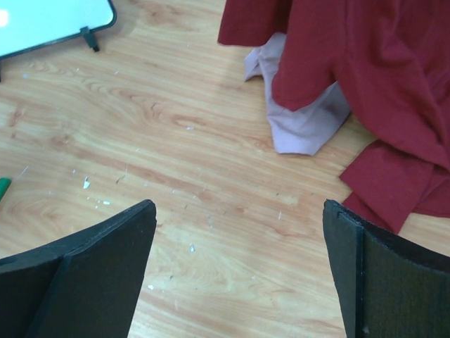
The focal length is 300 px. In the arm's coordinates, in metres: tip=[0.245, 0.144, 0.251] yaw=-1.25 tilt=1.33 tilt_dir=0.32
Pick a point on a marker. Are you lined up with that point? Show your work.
Marker: at (4, 182)
Going straight down, the gripper lands at: (246, 272)
Error right in the picture: about -0.323 m
Error up in the picture: about 0.110 m
Picture right, in the arm's axes = (cos(yaw), sin(yaw)) = (cos(-1.25), sin(-1.25)) = (0.315, -0.949)
Picture up, in the arm's axes = (-sin(yaw), cos(yaw)) = (0.949, 0.315)
Move = error right * picture right + error up * picture up = -0.323 * (0.315, -0.949) + 0.110 * (0.949, 0.315) = (0.003, 0.341) m
New position = tip + move = (0.245, 0.144) + (0.003, 0.341) = (0.248, 0.485) m
Distance to move = sqrt(0.003^2 + 0.341^2) = 0.341 m
Lined up (within 0.02 m)? 0.341 >= 0.02, so no
